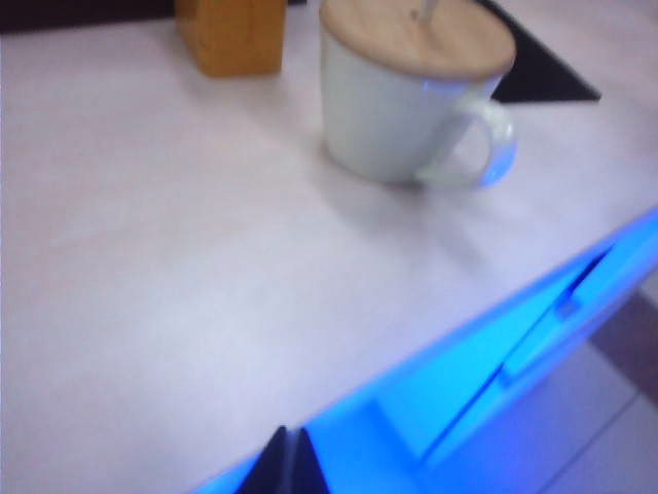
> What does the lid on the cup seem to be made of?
The lid seems to be made of wood.
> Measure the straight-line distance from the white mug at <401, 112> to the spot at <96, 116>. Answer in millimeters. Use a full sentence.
Going straight from the white mug at <401, 112> to the spot at <96, 116> covers 178 mm.
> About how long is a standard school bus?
A full-size school bus is usually about 11 to 12 metres long.
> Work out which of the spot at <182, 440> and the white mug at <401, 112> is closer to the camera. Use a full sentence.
Between the spot at <182, 440> and the white mug at <401, 112>, the one that comes first in depth is the spot at <182, 440>.
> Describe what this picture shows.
A blurry close view of a pale tabletop with a lidded mug and an orange-brown block near the back, and a blue glow along the table's edge.
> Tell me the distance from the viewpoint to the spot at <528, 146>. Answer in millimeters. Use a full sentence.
The distance between the lens and the spot at <528, 146> is 331 mm.
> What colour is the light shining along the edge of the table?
Bright blue
